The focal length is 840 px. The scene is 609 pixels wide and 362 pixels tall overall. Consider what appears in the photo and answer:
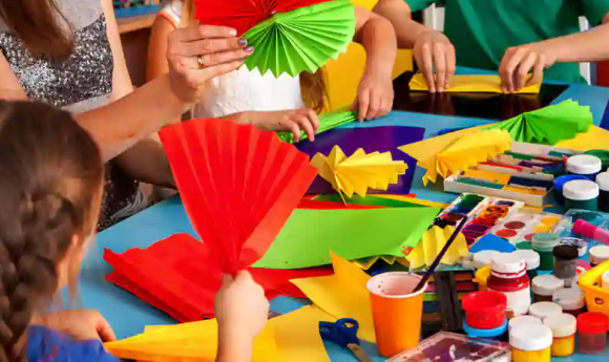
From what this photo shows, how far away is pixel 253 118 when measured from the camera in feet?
5.52

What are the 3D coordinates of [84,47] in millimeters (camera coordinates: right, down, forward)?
(-443, -268, 1694)

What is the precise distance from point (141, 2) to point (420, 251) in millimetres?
2204

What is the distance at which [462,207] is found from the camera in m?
1.29

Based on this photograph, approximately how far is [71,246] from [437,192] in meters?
0.75

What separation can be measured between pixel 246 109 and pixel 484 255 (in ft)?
3.34

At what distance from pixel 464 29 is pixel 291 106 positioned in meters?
0.60

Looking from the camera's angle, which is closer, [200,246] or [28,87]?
[200,246]

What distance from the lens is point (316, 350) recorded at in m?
0.97

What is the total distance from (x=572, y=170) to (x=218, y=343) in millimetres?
701

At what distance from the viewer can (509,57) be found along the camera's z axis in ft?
5.93

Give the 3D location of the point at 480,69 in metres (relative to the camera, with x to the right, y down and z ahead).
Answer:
(0.44, -0.28, 2.10)

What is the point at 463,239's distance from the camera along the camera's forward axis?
1.14 metres

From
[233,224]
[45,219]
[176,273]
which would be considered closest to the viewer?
[45,219]

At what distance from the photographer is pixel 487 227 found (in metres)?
1.21

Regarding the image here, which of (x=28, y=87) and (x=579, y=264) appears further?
(x=28, y=87)

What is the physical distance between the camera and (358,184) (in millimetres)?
1339

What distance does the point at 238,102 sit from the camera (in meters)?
1.96

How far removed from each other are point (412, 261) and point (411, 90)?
2.87 feet

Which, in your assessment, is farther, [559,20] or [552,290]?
[559,20]

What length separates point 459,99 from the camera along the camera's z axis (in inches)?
72.6

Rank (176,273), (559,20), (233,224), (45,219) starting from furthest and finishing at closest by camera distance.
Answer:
(559,20) → (176,273) → (233,224) → (45,219)

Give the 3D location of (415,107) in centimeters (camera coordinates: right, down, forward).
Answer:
(24, -16, 182)
